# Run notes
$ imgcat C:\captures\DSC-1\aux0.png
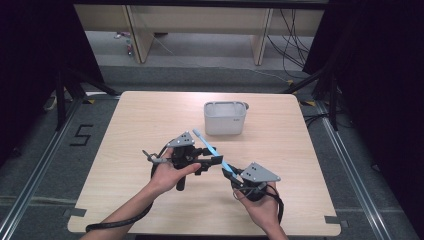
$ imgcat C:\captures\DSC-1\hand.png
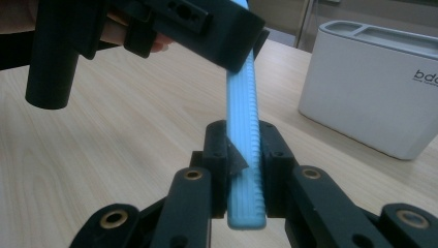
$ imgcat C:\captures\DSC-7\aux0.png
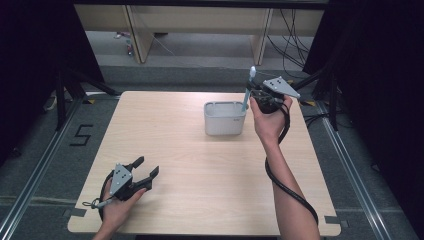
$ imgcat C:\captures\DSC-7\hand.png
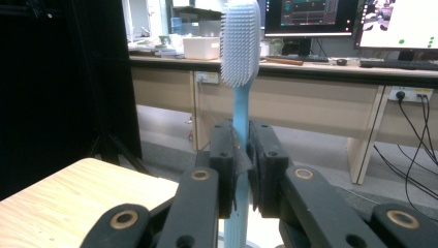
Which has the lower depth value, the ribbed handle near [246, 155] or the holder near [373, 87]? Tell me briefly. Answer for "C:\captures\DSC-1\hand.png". Should be the ribbed handle.
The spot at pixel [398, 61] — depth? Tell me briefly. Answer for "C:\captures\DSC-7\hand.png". Looks like 1359 millimeters.
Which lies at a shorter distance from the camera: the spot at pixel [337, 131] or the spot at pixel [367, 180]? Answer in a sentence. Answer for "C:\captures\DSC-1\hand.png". It looks like the spot at pixel [367, 180] is nearer.
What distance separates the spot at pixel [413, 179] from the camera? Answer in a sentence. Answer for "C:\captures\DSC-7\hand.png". Its depth is about 1495 millimeters.
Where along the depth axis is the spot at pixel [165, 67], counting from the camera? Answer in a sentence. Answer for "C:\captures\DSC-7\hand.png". The spot at pixel [165, 67] sits about 1160 millimeters away.
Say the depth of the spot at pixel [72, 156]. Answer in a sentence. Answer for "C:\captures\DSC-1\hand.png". I'd estimate 232 millimeters.
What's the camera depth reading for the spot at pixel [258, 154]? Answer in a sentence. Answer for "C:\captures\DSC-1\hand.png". The depth is 80 millimeters.
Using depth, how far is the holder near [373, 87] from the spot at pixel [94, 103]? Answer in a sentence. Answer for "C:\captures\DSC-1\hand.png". My estimate is 339 millimeters.
